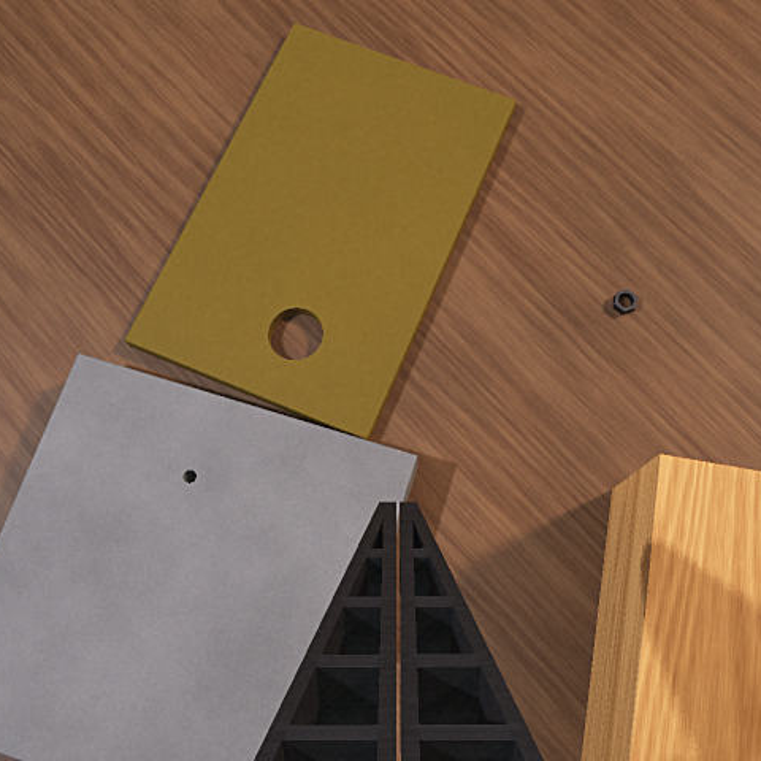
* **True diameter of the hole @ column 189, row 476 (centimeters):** 0.5
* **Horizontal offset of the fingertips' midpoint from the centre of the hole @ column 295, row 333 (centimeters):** 11.4
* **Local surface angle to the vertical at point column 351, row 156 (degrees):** 90
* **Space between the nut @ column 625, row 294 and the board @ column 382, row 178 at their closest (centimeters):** 7.6
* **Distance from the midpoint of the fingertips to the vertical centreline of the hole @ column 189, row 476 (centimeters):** 9.5
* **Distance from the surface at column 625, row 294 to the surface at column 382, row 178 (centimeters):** 12.4
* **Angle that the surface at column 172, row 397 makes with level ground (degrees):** 0
